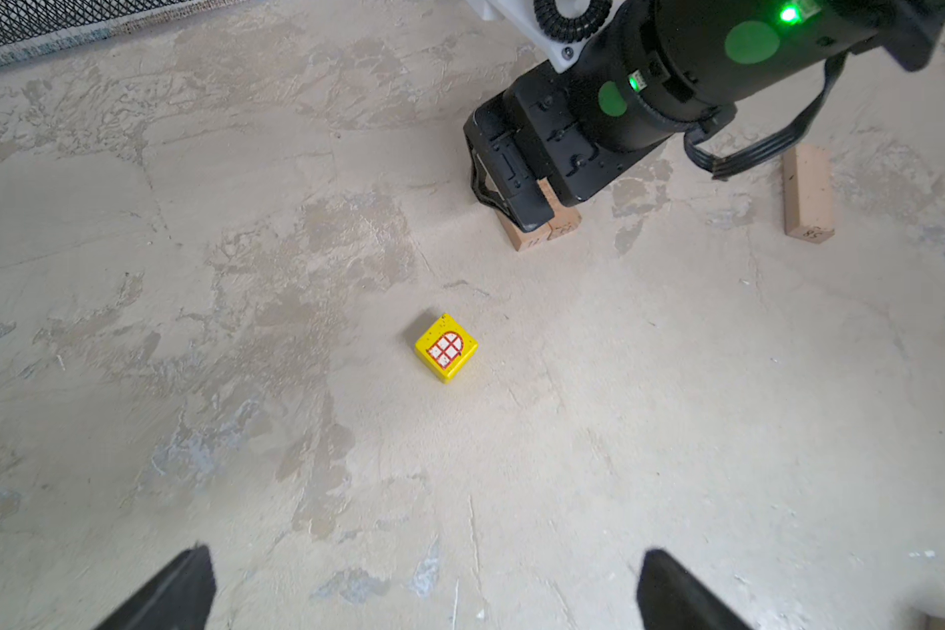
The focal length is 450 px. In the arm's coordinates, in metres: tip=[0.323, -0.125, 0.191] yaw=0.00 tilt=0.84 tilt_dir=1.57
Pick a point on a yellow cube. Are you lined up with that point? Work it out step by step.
Yellow cube: pixel (445, 347)
Where the gripper would land if lowered straight down: (422, 489)
Error right in the picture: about 0.014 m
Error up in the picture: about 0.075 m
Picture right, in the arm's axes = (cos(yaw), sin(yaw)) = (cos(0.00), sin(0.00)) = (1.000, 0.000)
Picture up, in the arm's axes = (-sin(yaw), cos(yaw)) = (0.000, 1.000)
Move = error right * picture right + error up * picture up = 0.014 * (1.000, 0.000) + 0.075 * (0.000, 1.000) = (0.014, 0.075) m
New position = tip + move = (0.323, -0.125) + (0.014, 0.075) = (0.337, -0.050) m
Distance to move = sqrt(0.014^2 + 0.075^2) = 0.076 m
Lined up (within 0.02 m)? 0.076 >= 0.02, so no
